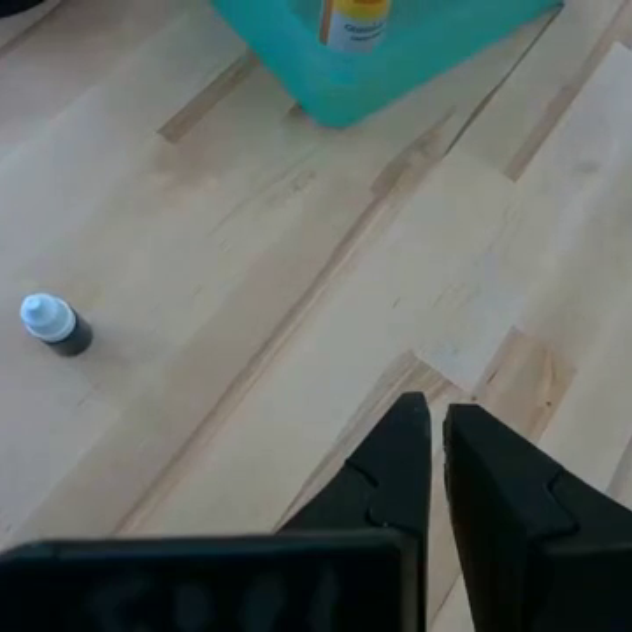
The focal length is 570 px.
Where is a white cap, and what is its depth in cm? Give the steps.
Location: (48, 316)
Opposite edges: (37, 337), (57, 296)
Size in the image = sqrt((57 - 37)^2 + (337 - 296)^2) = 46 px
Actual size ≈ 1.9 cm
Distance = focal length * actual size / size in the image = 570 * 1.9 / 46 = 23.5 cm
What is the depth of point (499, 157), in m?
0.348
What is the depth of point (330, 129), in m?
0.328
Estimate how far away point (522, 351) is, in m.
0.310
